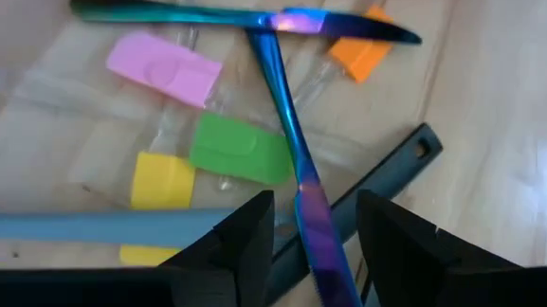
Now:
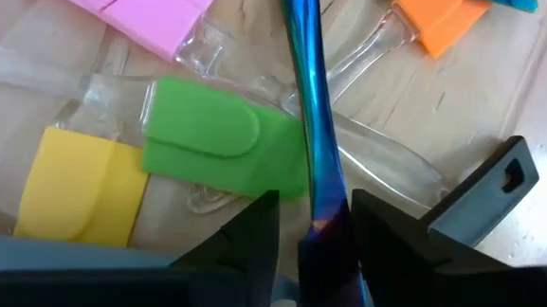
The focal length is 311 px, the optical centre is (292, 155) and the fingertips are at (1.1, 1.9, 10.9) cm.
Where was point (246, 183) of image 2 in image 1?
[252, 171]
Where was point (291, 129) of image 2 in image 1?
[275, 137]
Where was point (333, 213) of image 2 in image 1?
[310, 180]
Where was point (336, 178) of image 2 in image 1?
[308, 158]
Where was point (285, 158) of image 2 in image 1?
[273, 153]
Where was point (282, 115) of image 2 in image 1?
[269, 129]
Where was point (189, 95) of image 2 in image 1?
[214, 124]
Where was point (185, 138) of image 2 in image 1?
[215, 146]
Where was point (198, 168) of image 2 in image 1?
[223, 163]
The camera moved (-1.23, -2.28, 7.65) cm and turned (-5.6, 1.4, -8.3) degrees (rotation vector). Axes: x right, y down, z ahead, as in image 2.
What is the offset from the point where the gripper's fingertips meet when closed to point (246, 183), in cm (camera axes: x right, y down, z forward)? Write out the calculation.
Same point in image 1: (252, 171)
Lens distortion: small
With the camera's turn undone = (252, 171) rotated by (5.6, -1.4, 8.3) degrees = (245, 134)
Shift in y = 134 − 183 = -49 px
Pixels from centre = 134 − 155 = -21 px
Depth = (focal length × move down − pixels from centre × move ahead) ÷ shift = (311 × (-2.28) − (-21) × 7.65) ÷ (-49) = (-709.08 − (-160.65)) ÷ (-49) = -548.43 ÷ (-49) = 11.2 cm
Right of the camera = (x − centre x) × depth ÷ focal length = (246 − 292) × 11.2 ÷ 311 = -1.7 cm
Down from the camera = (y − centre y) × depth ÷ focal length = (183 − 155) × 11.2 ÷ 311 = 1.0 cm
Offset = (right, down, depth) − fingertips = (-1.7, 1.0, 11.2) − (1.1, 1.9, 10.9) = (-2.8, -0.9, 0.3) cm
Between the fingers? maybe
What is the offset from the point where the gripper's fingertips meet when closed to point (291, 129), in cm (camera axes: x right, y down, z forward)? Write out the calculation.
Same point in image 1: (275, 137)
Lens distortion: small
With the camera's turn undone = (275, 137) rotated by (5.6, -1.4, 8.3) degrees = (272, 103)
Shift in y = 103 − 129 = -26 px
Pixels from centre = 103 − 155 = -52 px
Depth = (focal length × move down − pixels from centre × move ahead) ÷ shift = (311 × (-2.28) − (-52) × 7.65) ÷ (-26) = (-709.08 − (-397.8)) ÷ (-26) = -311.28 ÷ (-26) = 12.0 cm
Right of the camera = (x − centre x) × depth ÷ focal length = (291 − 292) × 12.0 ÷ 311 = 0.0 cm
Down from the camera = (y − centre y) × depth ÷ focal length = (129 − 155) × 12.0 ÷ 311 = -1.0 cm
Offset = (right, down, depth) − fingertips = (0.0, -1.0, 12.0) − (1.1, 1.9, 10.9) = (-1.1, -2.9, 1.1) cm
Between the fingers? no
